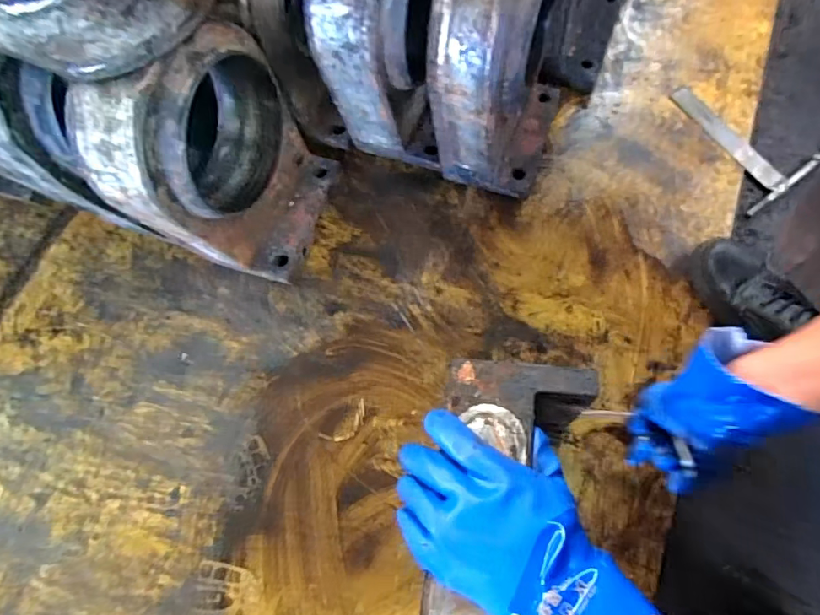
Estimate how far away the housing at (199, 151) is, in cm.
60.8
